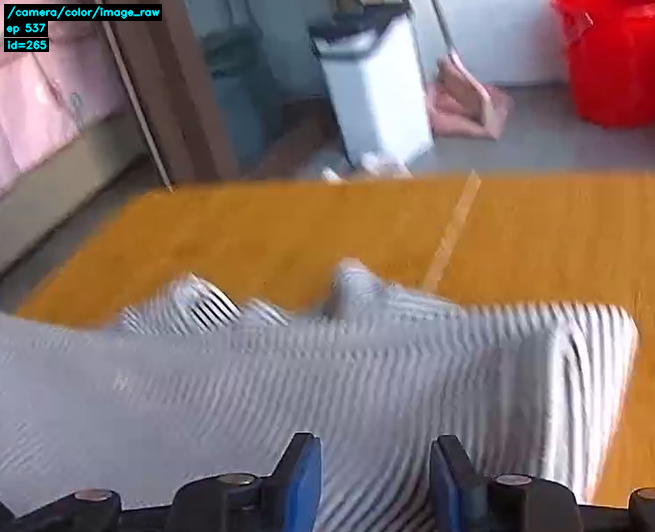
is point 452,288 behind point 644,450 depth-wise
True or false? true
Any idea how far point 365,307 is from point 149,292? 0.154 m
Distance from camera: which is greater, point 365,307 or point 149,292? point 149,292
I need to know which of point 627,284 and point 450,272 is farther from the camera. point 450,272
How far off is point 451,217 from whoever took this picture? 0.340 m
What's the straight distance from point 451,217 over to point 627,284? 0.108 m
